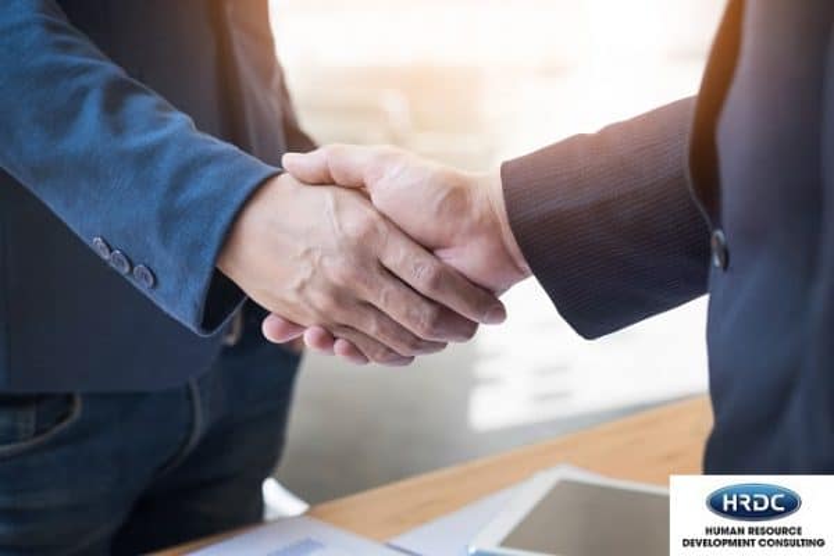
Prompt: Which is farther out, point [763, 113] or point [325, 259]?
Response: point [325, 259]

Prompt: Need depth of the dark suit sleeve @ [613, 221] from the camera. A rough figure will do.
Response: 112 centimetres

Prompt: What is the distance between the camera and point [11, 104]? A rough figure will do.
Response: 116 centimetres

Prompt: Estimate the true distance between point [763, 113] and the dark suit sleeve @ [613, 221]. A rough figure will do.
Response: 28 centimetres

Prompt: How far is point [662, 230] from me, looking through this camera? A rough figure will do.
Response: 111 centimetres

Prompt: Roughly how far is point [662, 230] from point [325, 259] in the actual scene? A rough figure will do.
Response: 24 centimetres

